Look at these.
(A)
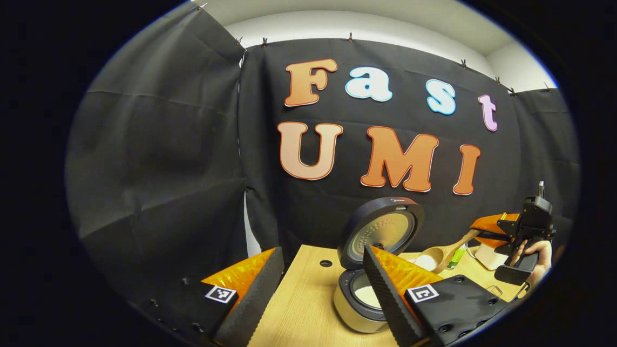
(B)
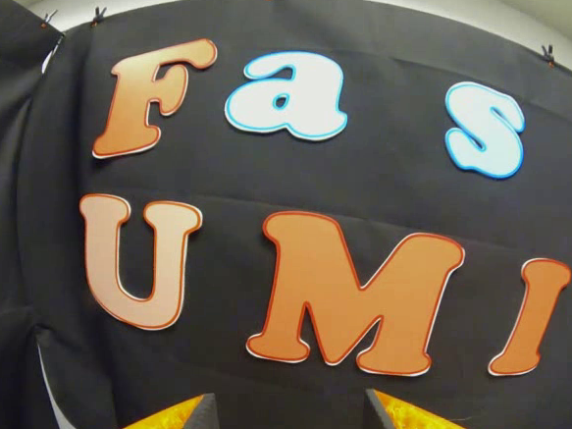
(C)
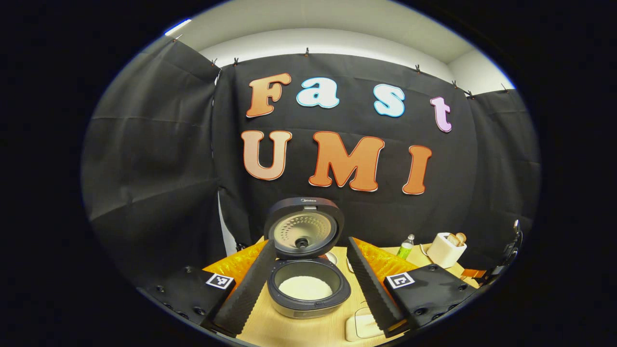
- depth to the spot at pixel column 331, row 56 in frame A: 73.9 centimetres
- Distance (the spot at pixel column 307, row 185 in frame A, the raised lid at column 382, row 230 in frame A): 54.1 centimetres
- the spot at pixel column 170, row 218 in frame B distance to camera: 57.5 centimetres
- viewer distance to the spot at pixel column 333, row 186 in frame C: 79.0 centimetres
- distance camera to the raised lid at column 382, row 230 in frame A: 39.0 centimetres
